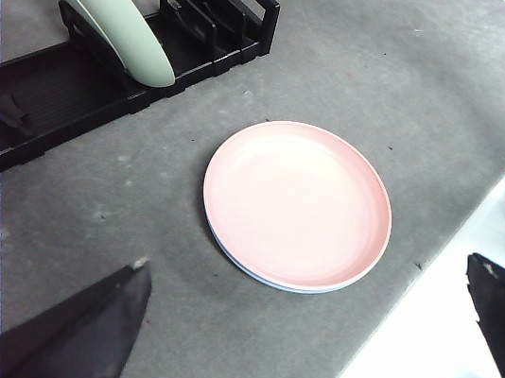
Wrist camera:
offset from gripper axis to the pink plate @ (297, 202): Left by 1.5 cm and down by 13.3 cm.
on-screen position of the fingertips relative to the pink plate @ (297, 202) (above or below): Below.
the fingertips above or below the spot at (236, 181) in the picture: Below.
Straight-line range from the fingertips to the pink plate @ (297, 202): 35.2 cm.
